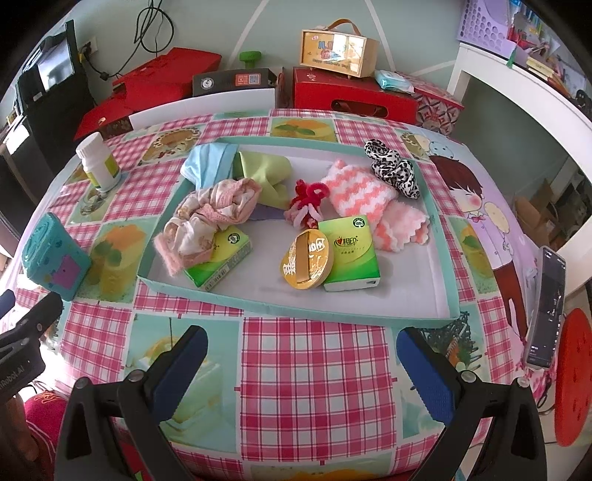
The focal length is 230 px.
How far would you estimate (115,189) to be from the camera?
278 mm

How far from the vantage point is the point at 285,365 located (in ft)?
0.547

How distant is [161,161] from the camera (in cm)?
30.7

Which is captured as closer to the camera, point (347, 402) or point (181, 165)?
point (347, 402)

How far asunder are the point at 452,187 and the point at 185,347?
39.9 centimetres

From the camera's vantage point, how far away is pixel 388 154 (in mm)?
217

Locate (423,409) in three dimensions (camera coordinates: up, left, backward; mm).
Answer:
(-128, -107, -144)

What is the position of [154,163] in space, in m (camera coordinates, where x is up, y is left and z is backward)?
(0.167, 0.249, -0.305)

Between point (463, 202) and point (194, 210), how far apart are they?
0.364m

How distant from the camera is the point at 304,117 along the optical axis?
37.7cm

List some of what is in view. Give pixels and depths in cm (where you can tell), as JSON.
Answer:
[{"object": "phone", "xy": [548, 307]}, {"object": "white pill bottle", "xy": [98, 163]}, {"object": "pink crumpled cloth", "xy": [207, 218], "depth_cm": 17.9}, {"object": "black-and-white scrunchie", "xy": [392, 167], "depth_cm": 22.3}, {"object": "red pipe-cleaner toy", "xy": [309, 202], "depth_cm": 21.9}, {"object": "round gold tin", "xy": [305, 263], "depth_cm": 18.0}]

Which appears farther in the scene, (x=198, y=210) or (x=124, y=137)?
(x=124, y=137)

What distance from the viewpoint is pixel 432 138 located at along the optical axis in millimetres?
379

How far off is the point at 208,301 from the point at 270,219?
0.351 feet

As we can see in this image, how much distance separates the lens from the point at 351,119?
384mm

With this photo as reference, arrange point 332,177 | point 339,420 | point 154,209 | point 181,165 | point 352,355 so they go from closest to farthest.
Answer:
point 339,420
point 352,355
point 332,177
point 154,209
point 181,165

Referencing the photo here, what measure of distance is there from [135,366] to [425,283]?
0.963 feet

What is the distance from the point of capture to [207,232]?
0.580ft
